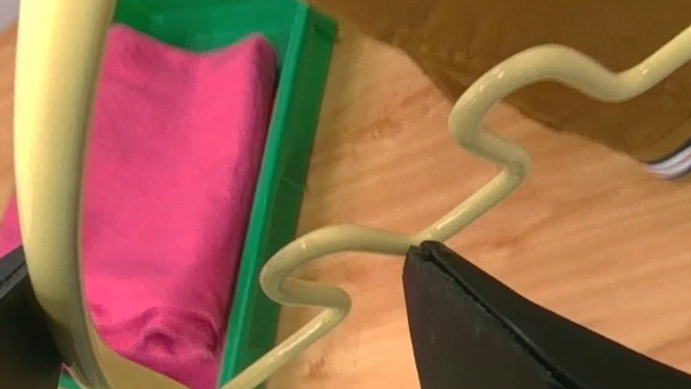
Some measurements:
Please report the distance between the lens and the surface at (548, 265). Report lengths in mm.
490 mm

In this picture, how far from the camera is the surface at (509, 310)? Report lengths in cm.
10.4 cm

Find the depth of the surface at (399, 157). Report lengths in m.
0.561 m

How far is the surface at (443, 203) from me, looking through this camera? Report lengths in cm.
53.4 cm

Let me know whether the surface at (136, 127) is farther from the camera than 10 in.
yes

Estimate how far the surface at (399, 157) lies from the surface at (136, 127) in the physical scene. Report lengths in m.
0.222 m

